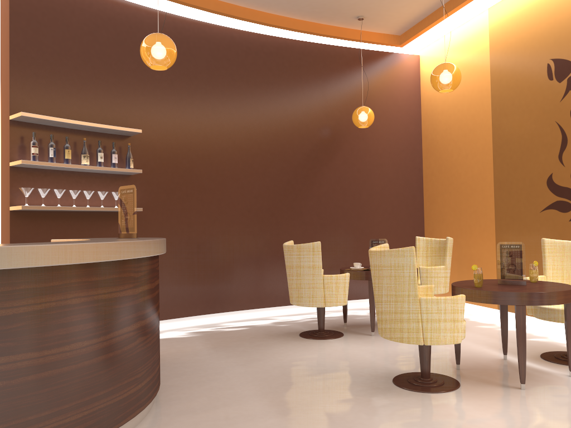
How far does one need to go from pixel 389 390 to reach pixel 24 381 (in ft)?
7.62

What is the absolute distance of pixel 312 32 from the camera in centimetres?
684

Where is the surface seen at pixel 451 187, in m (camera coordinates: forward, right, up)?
(6.96, 2.33, 0.37)

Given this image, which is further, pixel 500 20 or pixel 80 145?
pixel 500 20

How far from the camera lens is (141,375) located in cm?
293

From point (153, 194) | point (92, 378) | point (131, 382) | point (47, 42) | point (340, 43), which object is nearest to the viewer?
point (92, 378)

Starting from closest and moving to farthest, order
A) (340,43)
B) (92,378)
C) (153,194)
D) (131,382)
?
(92,378), (131,382), (153,194), (340,43)

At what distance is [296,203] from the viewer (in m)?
6.84

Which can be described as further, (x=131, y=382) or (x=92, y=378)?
(x=131, y=382)

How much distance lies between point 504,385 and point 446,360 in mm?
715

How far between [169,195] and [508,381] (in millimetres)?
4067

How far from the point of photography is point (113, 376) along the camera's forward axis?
2.65m

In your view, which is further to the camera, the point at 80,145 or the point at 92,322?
the point at 80,145

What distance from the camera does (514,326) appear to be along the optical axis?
5.58m

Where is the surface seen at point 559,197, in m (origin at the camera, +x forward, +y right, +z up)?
(5.24, 2.90, 0.17)

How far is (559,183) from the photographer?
5.23m

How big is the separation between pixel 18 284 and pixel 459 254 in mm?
5828

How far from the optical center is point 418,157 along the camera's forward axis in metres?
7.60

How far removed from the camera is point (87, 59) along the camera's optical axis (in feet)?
17.5

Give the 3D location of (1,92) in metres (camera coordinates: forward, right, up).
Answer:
(4.83, -2.77, 1.19)

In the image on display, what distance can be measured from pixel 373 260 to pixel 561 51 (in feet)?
11.3

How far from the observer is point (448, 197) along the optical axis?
7019mm

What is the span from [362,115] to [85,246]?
15.7 feet
